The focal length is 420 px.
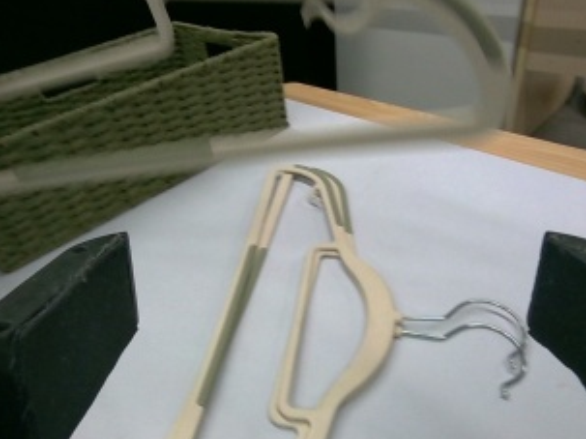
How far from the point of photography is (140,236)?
41.9cm

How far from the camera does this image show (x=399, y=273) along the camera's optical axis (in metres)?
0.33

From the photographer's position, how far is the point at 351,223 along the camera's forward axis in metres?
0.39

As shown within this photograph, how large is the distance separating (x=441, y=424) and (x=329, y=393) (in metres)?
0.07

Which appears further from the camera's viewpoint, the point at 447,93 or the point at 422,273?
the point at 447,93

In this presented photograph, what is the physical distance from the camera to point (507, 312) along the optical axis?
0.29 metres

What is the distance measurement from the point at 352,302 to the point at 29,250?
0.32m

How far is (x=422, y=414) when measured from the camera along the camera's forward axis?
0.791ft

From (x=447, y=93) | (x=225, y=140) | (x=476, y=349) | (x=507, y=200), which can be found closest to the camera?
(x=476, y=349)

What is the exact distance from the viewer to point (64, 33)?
3.482ft

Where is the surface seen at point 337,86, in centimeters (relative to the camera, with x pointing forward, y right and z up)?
(192.4, 20.4, 61.0)

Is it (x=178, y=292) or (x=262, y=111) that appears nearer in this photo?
(x=178, y=292)

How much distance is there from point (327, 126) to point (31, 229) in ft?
1.19

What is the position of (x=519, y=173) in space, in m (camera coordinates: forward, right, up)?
(0.416, 0.225, 0.046)

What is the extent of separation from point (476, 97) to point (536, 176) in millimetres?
1248

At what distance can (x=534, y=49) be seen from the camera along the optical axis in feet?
4.33

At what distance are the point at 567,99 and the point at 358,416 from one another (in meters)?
2.06

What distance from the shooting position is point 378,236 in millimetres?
370

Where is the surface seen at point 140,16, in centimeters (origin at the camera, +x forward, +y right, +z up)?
(117.5, -42.9, 57.0)

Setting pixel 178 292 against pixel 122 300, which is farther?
pixel 178 292

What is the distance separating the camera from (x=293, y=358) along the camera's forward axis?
28.1cm

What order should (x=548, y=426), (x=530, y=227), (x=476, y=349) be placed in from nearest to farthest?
(x=548, y=426)
(x=476, y=349)
(x=530, y=227)

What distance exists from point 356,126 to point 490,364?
1.152 ft
